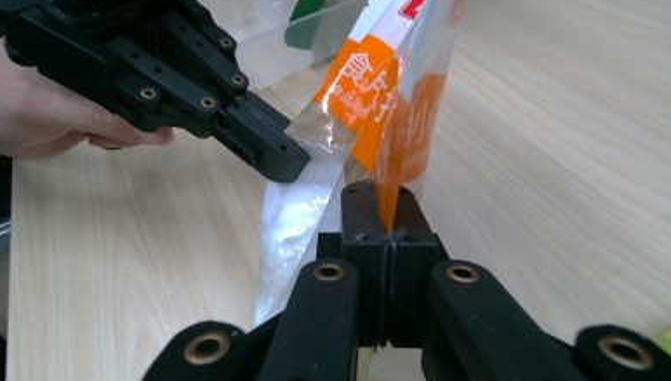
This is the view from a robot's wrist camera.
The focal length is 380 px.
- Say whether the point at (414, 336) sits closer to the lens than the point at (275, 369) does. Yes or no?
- no
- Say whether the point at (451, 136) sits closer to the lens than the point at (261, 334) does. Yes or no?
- no
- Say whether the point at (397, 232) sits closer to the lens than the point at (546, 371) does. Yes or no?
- no
